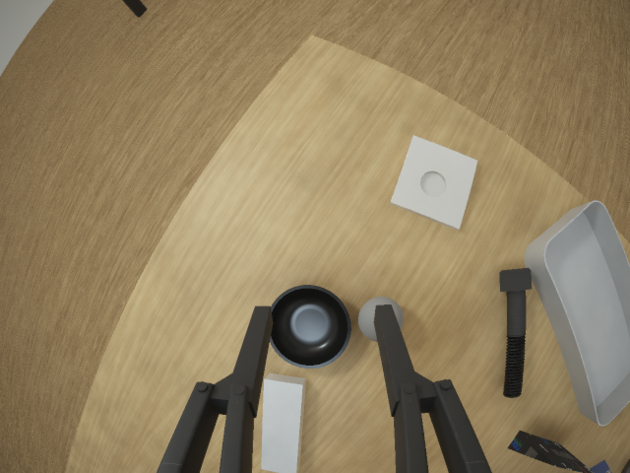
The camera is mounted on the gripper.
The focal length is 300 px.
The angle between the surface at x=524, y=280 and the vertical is 90°.
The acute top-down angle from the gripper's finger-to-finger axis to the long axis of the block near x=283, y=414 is 85°.
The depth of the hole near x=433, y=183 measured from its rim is 0.5 centimetres.
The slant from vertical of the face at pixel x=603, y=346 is 90°.
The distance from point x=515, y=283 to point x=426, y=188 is 12.2 centimetres.
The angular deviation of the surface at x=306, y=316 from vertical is 90°.
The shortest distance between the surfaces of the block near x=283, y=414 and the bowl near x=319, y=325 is 1.7 centimetres.
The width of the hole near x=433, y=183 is 2.6 centimetres.
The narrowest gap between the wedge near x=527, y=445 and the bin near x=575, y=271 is 4.3 centimetres.
